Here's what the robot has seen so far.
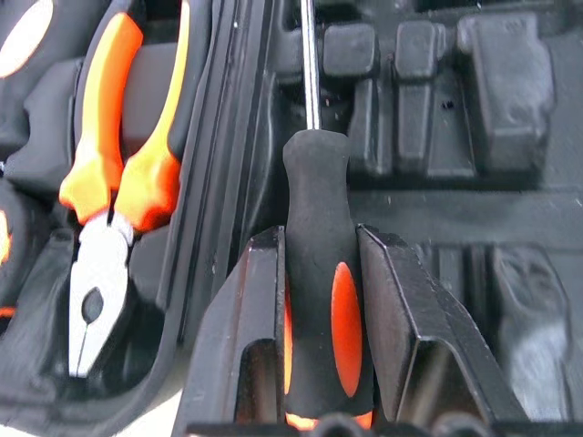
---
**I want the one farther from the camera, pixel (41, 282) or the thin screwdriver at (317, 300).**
pixel (41, 282)

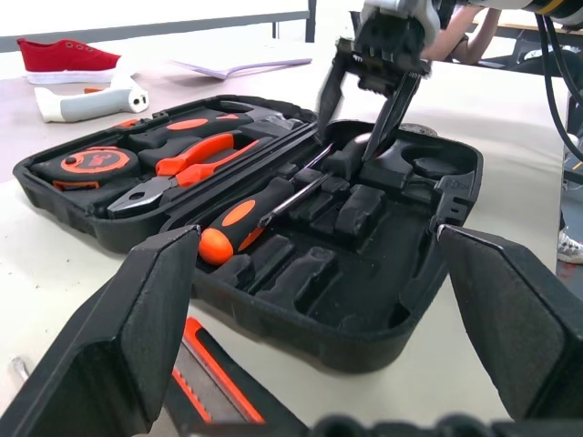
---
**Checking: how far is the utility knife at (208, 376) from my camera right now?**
roughly 143 millimeters

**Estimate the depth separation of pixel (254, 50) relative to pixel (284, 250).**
roughly 610 millimeters

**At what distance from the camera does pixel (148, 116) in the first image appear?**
roughly 130 millimeters

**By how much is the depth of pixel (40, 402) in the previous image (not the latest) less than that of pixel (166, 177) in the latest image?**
144 millimeters

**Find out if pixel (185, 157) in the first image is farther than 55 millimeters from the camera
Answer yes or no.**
yes

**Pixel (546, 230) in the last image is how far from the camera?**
roughly 252 millimeters

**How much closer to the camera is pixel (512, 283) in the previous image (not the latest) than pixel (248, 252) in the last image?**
113 millimeters

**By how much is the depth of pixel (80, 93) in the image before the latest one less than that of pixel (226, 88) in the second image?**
402 millimeters

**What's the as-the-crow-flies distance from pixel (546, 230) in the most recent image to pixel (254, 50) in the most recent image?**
roughly 732 millimeters

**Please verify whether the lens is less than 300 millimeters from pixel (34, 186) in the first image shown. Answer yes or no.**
yes

